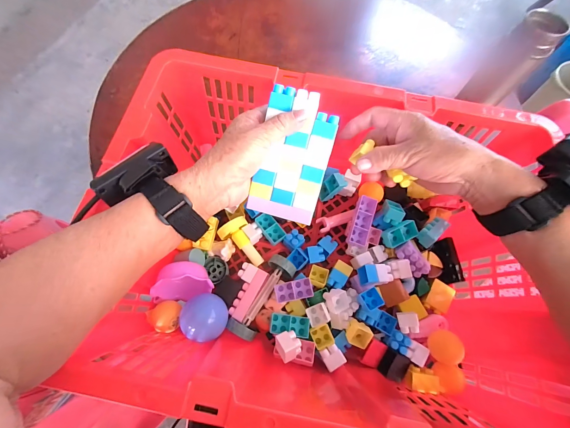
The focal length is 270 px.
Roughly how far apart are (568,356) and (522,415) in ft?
0.234

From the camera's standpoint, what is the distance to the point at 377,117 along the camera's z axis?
282 mm

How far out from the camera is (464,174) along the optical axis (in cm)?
24.0

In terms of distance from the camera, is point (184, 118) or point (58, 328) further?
point (184, 118)

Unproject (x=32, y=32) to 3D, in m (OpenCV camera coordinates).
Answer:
(-1.185, -0.851, 1.218)

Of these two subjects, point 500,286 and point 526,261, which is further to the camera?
point 500,286

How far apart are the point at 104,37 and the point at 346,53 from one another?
1.273m

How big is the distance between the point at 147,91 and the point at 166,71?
37 millimetres

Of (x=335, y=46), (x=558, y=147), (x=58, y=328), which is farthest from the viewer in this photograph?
(x=335, y=46)

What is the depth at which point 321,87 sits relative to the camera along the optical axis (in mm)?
312

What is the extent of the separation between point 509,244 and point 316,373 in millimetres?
240

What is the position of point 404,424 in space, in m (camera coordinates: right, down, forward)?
(0.090, 0.158, 0.204)

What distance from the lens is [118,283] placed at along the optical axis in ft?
0.671

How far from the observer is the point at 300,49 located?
57.5cm

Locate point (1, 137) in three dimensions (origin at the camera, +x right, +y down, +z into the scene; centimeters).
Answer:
(-107.5, -28.9, 97.8)

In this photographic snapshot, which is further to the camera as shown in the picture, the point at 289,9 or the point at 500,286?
the point at 289,9

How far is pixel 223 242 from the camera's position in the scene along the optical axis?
37.6 cm

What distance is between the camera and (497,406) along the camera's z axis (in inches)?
11.02

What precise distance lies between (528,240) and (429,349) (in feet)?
0.610

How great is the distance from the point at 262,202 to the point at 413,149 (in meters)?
0.153

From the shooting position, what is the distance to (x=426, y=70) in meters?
0.563

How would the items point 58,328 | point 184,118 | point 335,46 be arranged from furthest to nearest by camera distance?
point 335,46
point 184,118
point 58,328

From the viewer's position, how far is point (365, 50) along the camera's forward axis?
572 mm
